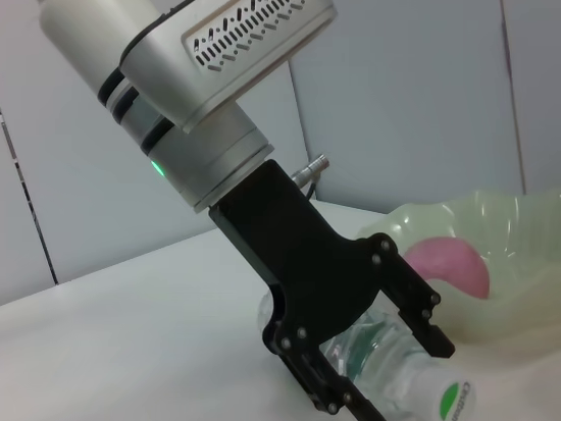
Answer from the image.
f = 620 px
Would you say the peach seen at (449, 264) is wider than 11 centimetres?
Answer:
No.
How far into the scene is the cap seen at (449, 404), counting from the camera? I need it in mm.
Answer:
About 328 millimetres.
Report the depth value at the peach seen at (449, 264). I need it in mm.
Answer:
About 464 millimetres.
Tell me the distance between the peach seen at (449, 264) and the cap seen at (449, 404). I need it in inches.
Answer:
About 6.1 inches.
